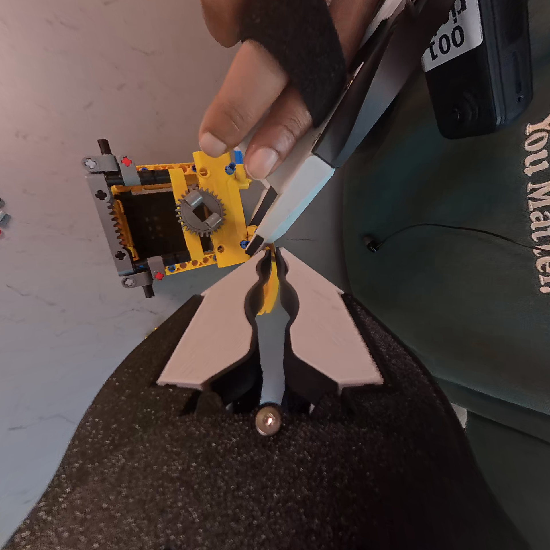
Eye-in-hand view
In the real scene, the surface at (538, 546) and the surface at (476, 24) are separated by 18.0 inches, point to point.
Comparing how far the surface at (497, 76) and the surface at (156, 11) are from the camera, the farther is the surface at (156, 11).
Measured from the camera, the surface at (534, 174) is 7.0 inches away.
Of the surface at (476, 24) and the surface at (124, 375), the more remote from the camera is the surface at (476, 24).
